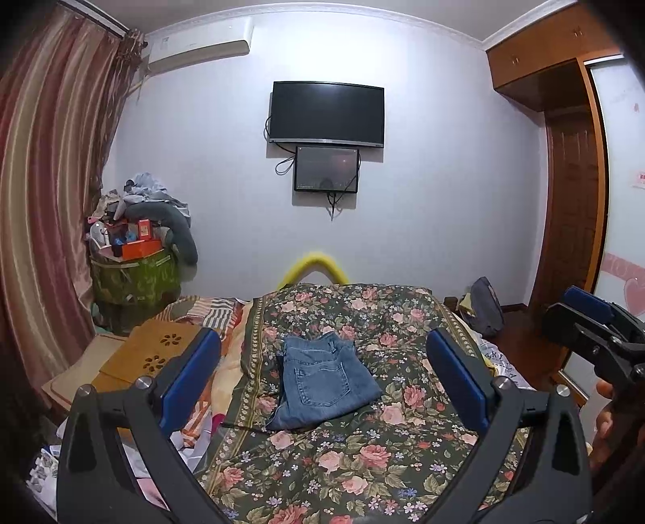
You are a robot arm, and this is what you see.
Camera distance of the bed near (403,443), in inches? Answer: Approx. 12.4 inches.
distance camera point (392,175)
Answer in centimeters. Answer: Approx. 155.8 centimeters.
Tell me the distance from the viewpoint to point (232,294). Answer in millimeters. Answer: Approx. 1710 millimeters.
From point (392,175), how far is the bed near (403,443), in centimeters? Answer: Approx. 155.5 centimeters.
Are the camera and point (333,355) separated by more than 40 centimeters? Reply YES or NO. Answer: YES.
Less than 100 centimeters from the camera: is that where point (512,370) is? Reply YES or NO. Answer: YES.
